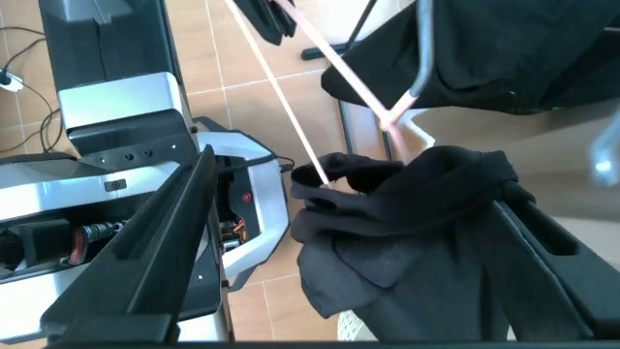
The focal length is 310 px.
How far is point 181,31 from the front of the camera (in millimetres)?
1224

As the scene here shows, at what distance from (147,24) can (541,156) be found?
85.8cm

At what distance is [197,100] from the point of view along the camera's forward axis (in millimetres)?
1225

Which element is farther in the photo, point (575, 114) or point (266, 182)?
point (266, 182)

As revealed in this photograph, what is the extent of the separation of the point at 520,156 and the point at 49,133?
5.295 ft

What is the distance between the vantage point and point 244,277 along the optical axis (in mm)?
1042

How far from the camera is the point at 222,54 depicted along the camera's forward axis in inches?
48.77

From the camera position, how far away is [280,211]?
3.340 feet

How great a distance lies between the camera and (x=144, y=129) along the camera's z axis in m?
0.405

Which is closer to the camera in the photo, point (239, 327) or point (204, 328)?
point (204, 328)

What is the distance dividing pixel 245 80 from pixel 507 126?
3.018 feet

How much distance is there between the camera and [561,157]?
2.278 ft

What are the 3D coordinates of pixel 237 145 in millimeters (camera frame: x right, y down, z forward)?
(-225, -92, 1008)

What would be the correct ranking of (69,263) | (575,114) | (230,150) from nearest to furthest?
(69,263)
(575,114)
(230,150)

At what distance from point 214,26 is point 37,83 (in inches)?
28.40

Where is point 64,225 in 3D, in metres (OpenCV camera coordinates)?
(-0.253, 0.053, 0.321)

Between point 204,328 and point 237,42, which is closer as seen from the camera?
point 204,328

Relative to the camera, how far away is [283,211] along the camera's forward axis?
3.344 feet

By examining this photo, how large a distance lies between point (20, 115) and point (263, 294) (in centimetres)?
119.2

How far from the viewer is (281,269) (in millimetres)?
1335

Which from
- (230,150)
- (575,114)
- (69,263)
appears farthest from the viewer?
(230,150)

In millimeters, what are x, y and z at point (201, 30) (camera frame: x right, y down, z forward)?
(-419, -570, 1231)

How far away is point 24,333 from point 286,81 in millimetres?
1114
